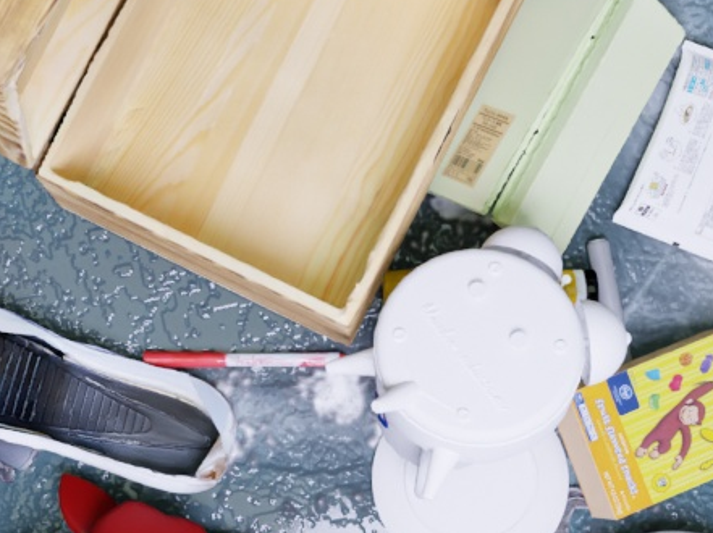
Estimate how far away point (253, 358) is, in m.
1.036
